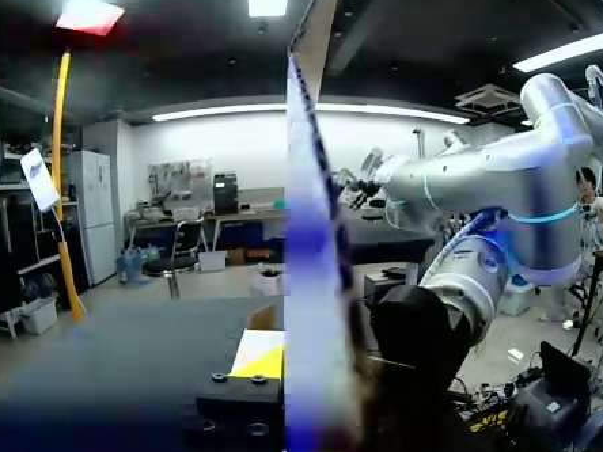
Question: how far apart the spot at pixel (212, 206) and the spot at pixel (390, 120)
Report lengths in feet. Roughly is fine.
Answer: 12 feet

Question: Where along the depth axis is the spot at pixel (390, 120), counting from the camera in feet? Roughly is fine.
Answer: 17 feet

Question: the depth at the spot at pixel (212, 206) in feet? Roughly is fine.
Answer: 15 feet

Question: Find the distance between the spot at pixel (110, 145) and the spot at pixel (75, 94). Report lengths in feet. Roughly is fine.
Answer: 4 feet

